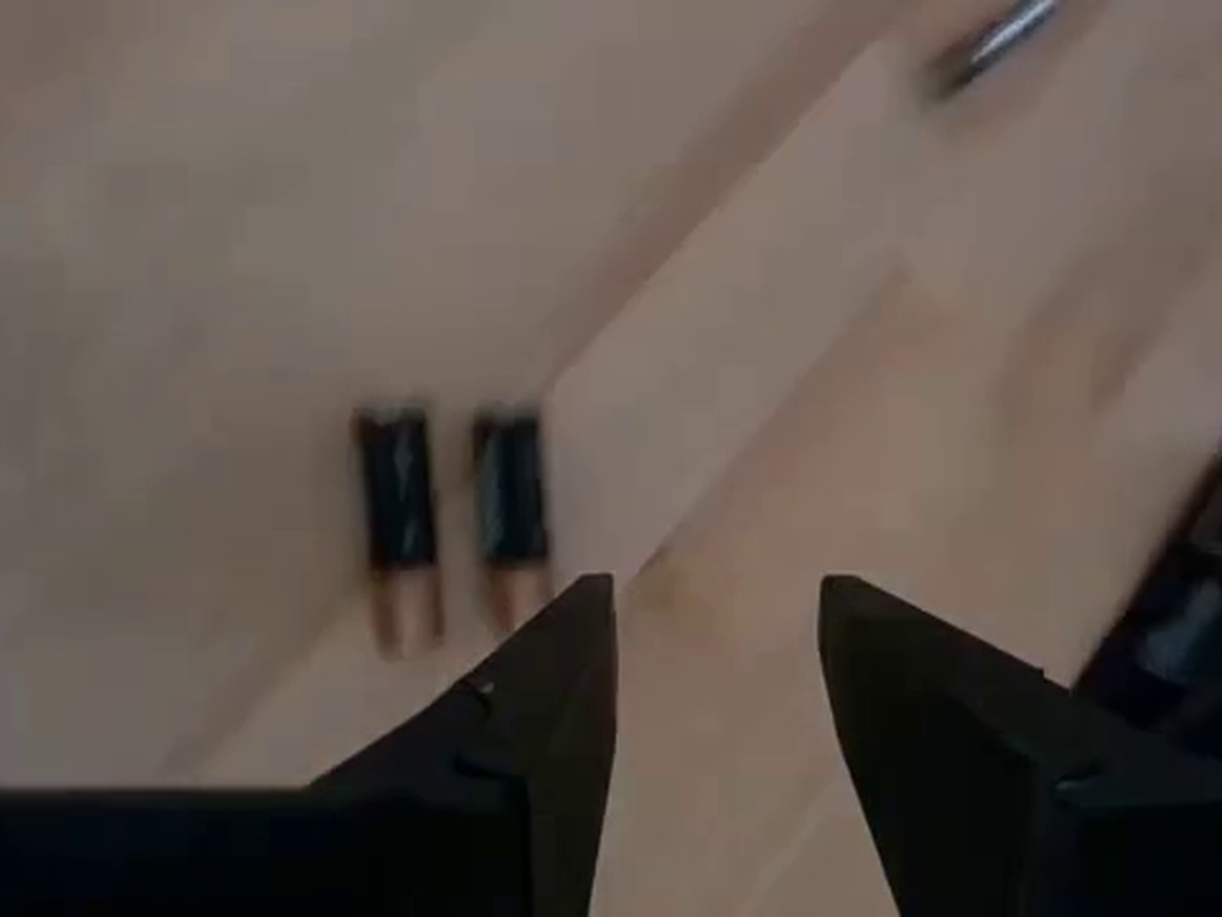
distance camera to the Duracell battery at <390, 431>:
15.9 centimetres
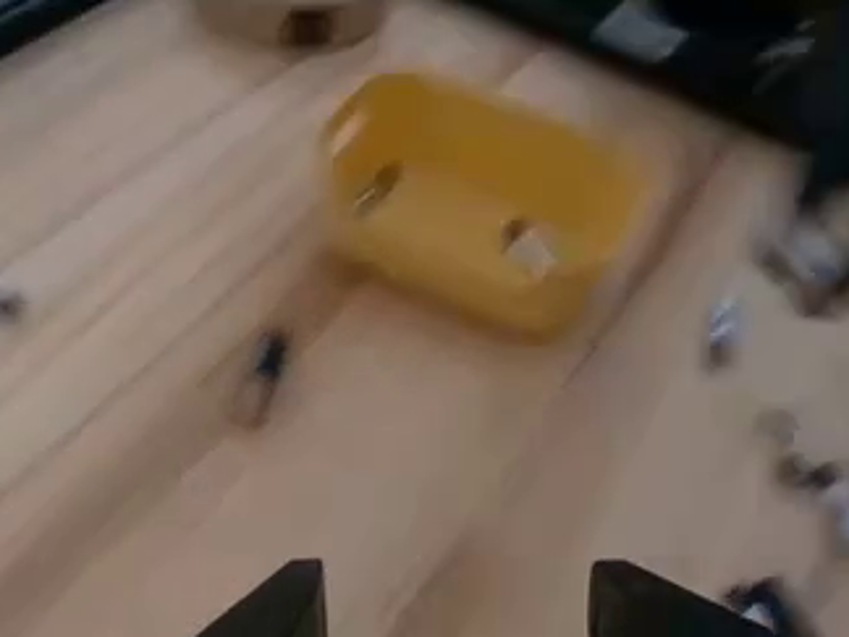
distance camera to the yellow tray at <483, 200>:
47.4 centimetres
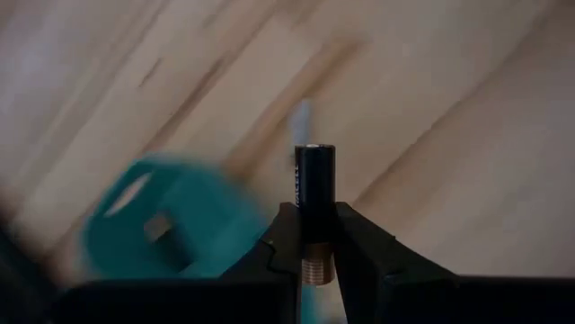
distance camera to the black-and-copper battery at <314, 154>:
9.3 centimetres
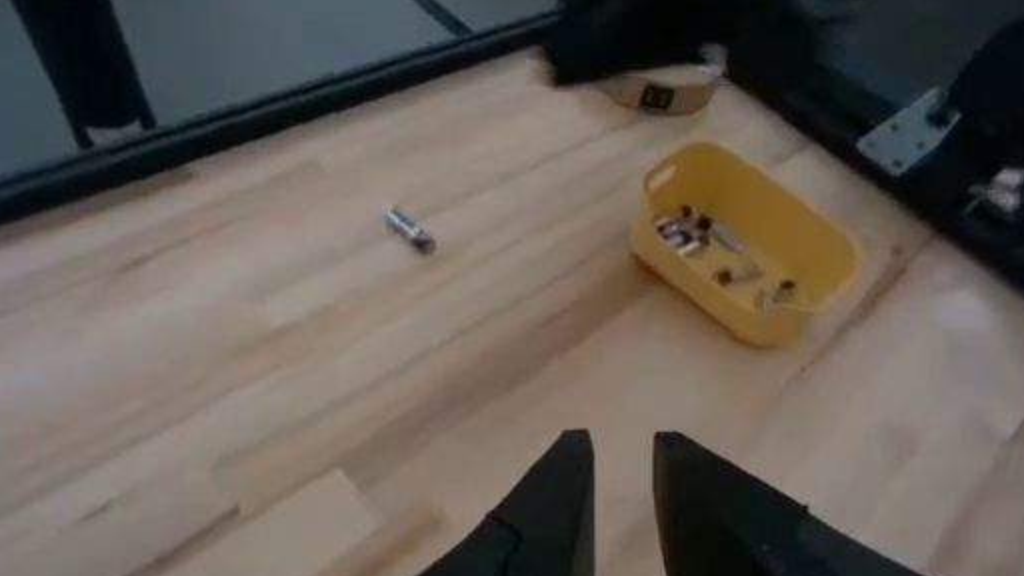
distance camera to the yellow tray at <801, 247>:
49.5 centimetres
